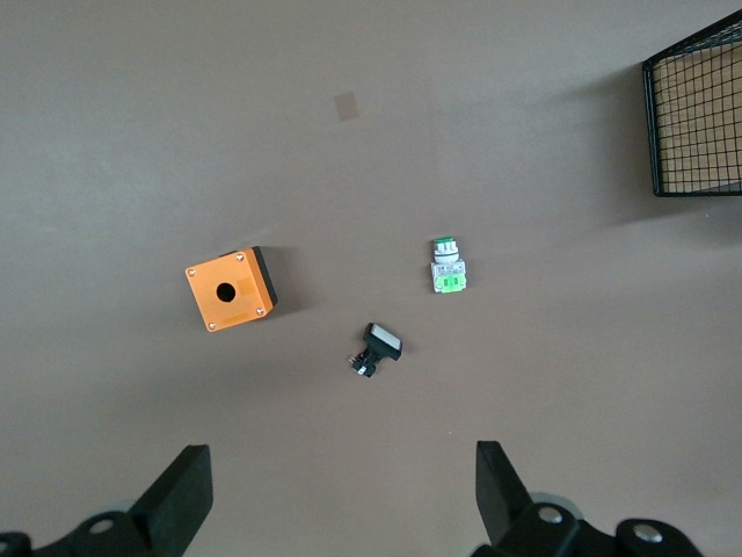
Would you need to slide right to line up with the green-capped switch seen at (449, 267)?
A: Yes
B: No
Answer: A: Yes
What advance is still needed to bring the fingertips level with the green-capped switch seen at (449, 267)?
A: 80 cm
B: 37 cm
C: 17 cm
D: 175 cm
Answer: B: 37 cm
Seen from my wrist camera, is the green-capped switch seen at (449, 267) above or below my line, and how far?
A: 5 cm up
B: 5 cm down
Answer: A: 5 cm up
